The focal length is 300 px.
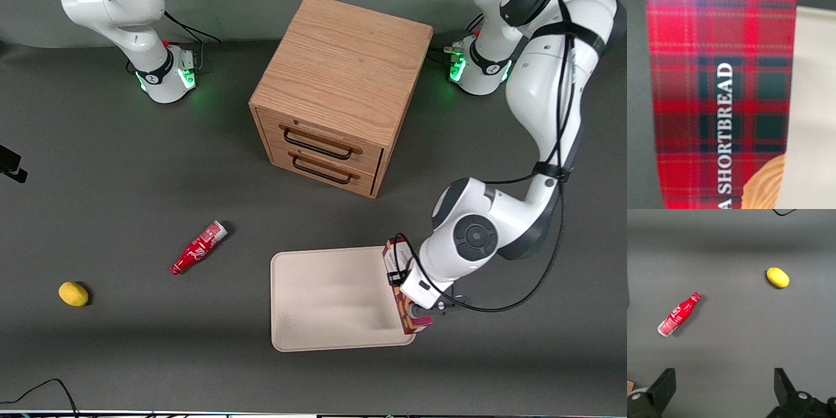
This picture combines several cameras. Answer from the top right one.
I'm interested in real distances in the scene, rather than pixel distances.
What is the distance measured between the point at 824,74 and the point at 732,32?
0.769 feet

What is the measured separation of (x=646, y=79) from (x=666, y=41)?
0.210 m

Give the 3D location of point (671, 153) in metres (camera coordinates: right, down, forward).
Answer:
(-0.017, 0.014, 0.087)

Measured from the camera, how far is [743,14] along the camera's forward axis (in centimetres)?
7.8

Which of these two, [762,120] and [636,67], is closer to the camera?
[762,120]

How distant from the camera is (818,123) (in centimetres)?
29.7

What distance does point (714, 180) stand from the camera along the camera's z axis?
3.49 inches

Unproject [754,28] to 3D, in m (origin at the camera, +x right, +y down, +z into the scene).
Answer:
(0.006, -0.020, 0.079)

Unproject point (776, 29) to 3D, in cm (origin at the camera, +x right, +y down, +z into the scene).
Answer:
(1.2, -1.9, 7.9)

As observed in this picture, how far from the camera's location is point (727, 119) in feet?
0.278

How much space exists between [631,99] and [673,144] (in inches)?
8.21

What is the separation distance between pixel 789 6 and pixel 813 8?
23.1 cm

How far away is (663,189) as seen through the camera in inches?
3.51

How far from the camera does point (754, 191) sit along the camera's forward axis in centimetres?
8.9

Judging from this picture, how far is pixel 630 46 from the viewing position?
0.913 feet

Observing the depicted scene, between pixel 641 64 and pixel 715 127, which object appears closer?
pixel 715 127

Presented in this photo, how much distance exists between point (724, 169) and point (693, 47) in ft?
0.117

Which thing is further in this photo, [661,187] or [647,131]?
[647,131]

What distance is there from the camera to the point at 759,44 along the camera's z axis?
0.080 metres

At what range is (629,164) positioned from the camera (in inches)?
11.16

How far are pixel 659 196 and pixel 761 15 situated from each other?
25.0 cm
